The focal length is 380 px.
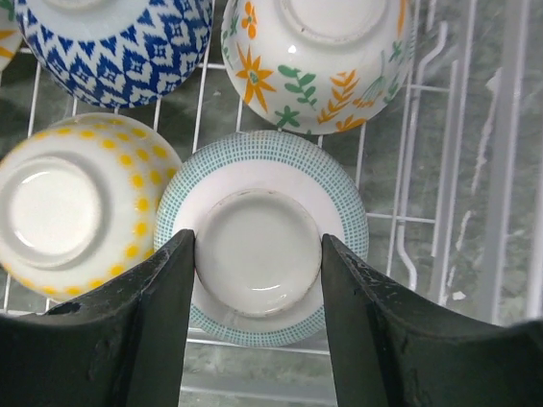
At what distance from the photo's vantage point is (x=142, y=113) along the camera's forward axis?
27.8 cm

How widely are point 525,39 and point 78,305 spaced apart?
0.347m

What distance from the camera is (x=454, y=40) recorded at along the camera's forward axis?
0.285 meters

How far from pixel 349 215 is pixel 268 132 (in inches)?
1.95

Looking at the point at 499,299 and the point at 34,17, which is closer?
the point at 34,17

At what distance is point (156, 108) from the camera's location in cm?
27.6

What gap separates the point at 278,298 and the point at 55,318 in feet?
0.275

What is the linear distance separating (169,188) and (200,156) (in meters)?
0.020

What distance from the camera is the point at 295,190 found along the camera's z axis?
0.150 meters

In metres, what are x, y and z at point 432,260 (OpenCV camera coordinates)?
(0.120, 0.043, 0.282)

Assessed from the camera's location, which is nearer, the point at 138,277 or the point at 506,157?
the point at 138,277

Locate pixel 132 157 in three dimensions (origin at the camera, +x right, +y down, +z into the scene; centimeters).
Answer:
(-7.1, -2.3, 18.9)

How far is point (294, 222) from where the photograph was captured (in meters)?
0.141

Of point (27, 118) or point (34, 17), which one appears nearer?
point (34, 17)

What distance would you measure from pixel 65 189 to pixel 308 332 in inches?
5.22

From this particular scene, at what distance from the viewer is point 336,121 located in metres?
0.223

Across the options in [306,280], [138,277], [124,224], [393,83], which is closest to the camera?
[138,277]

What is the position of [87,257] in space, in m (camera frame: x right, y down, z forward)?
(-0.090, 0.027, 0.182)

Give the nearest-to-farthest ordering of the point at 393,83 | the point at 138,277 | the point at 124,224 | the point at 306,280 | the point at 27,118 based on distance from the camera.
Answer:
the point at 138,277 < the point at 306,280 < the point at 124,224 < the point at 393,83 < the point at 27,118

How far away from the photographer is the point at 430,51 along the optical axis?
0.284 m

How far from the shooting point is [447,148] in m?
0.284

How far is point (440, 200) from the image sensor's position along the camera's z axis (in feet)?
0.928

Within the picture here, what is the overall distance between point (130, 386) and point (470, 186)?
0.917ft
